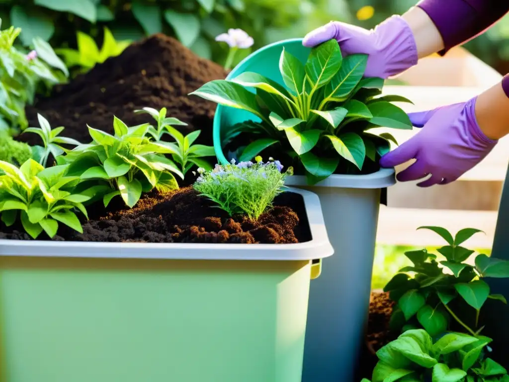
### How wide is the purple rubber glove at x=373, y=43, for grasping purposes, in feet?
About 0.3 ft, judging by the image.

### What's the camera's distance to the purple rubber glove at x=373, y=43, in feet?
4.4 ft.

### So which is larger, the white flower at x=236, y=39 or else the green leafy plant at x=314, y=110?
That would be the green leafy plant.

